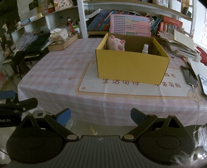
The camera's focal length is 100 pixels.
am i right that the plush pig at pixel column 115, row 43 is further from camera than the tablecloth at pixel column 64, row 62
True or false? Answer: false
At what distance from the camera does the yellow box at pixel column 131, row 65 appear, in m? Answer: approx. 0.29m
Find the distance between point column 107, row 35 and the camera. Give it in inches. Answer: approx. 16in
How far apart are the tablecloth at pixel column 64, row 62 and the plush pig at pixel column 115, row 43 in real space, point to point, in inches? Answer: approx. 11in
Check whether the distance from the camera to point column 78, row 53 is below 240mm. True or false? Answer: false
